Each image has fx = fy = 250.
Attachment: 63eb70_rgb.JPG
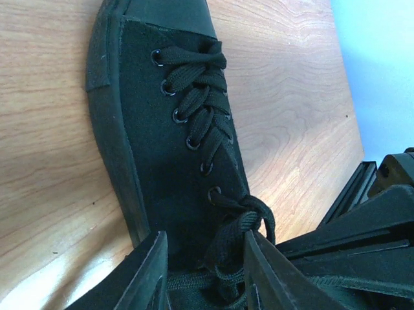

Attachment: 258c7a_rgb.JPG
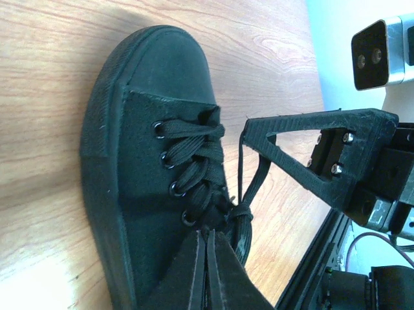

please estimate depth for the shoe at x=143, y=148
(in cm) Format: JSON {"estimate_cm": 12.9}
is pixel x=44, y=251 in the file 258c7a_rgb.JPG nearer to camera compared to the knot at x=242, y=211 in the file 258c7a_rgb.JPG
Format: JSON {"estimate": true}
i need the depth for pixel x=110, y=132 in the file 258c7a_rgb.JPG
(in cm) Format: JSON {"estimate_cm": 12.4}
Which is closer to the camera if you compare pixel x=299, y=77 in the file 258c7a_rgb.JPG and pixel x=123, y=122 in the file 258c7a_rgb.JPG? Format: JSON {"estimate": "pixel x=123, y=122 in the file 258c7a_rgb.JPG"}
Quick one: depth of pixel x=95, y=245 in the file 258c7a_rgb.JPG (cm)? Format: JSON {"estimate_cm": 13.8}
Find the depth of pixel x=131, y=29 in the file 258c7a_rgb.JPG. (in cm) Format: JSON {"estimate_cm": 17.4}
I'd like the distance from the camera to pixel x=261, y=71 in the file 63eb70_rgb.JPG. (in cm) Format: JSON {"estimate_cm": 29.0}
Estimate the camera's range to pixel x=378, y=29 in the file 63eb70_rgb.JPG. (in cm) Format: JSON {"estimate_cm": 55.3}
